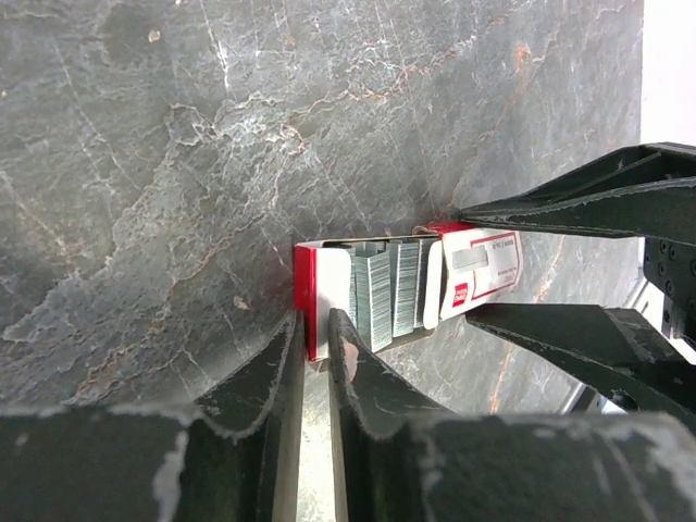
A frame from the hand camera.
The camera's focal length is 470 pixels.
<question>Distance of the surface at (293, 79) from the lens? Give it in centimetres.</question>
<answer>14.5 cm</answer>
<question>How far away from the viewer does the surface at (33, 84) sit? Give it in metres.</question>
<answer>0.094 m</answer>
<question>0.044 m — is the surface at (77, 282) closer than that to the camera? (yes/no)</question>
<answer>no</answer>
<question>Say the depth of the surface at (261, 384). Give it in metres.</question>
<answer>0.086 m</answer>
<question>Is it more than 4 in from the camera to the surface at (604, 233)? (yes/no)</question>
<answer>yes</answer>
